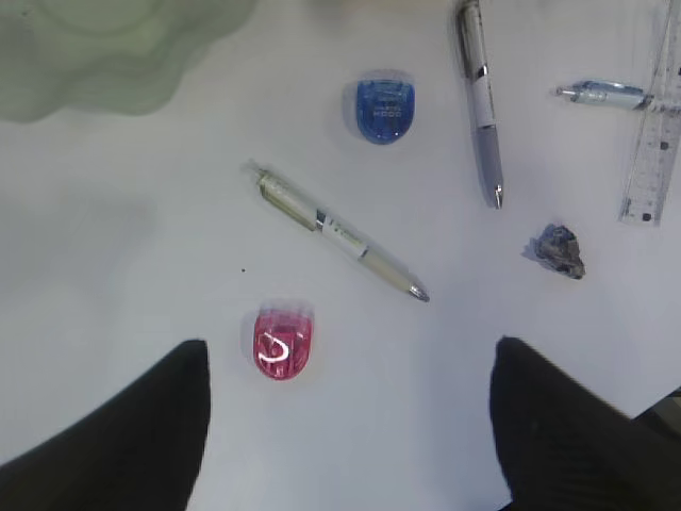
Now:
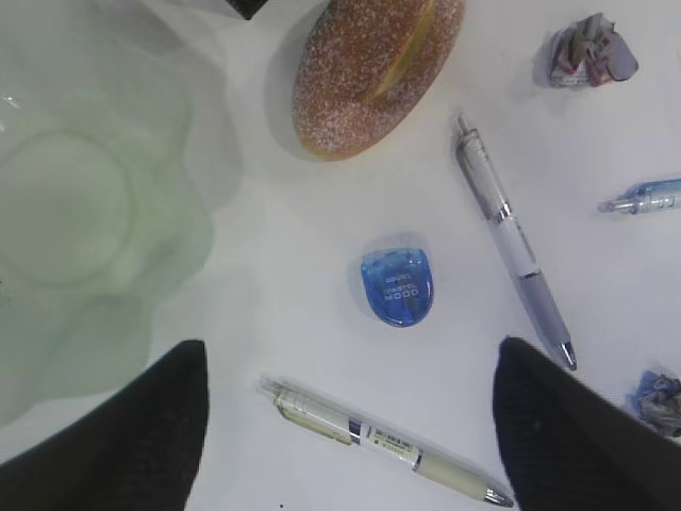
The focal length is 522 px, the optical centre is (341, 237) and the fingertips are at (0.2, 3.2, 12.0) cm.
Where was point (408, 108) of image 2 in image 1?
out of view
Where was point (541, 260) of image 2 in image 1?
[498, 118]
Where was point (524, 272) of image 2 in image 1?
[483, 123]
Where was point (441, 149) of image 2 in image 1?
[445, 8]
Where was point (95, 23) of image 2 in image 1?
out of view
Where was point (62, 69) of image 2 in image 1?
out of view
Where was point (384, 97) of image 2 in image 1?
out of view
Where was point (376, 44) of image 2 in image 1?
out of view
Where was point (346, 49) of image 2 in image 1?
out of view
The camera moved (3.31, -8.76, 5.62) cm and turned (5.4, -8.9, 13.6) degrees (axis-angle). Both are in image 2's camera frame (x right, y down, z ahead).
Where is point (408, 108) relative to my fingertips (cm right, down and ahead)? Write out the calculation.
Same point in image 1: out of view, so can't triangulate
Estimated depth ≈ 26.1 cm
Right of the camera = (x - centre x) · depth / focal length = (408 - 341) · 26.1 / 522 = 3.4 cm
Down from the camera = (y - centre y) · depth / focal length = (108 - 237) · 26.1 / 522 = -6.5 cm
Offset = (right, down, depth) - fingertips = (3.4, -6.5, 26.1) - (0.2, 3.2, 12.0) = (3.2, -9.7, 14.1) cm
Would closing now pinch that exact spot? no
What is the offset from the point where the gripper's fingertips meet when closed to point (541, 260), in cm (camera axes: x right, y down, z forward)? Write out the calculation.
Same point in image 1: (498, 118)
Lens distortion: small
Corrected for the turn = (498, 118) rotated by (-5.4, 8.9, -13.6) degrees = (558, 119)
Parallax in y = 119 - 260 = -141 px
Pixels from centre = 119 - 237 = -118 px
Depth = (focal length · move down - pixels from centre · move ahead) / parallax = (522 · (-8.76) - (-118) · 5.62) / (-141) = (-4572.72 - (-663.16)) / (-141) = -3909.56 / (-141) = 27.7 cm
Right of the camera = (x - centre x) · depth / focal length = (541 - 341) · 27.7 / 522 = 10.6 cm
Down from the camera = (y - centre y) · depth / focal length = (260 - 237) · 27.7 / 522 = 1.2 cm
Offset = (right, down, depth) - fingertips = (10.6, 1.2, 27.7) - (0.2, 3.2, 12.0) = (10.4, -2.0, 15.7) cm
Would closing now pinch that exact spot? no
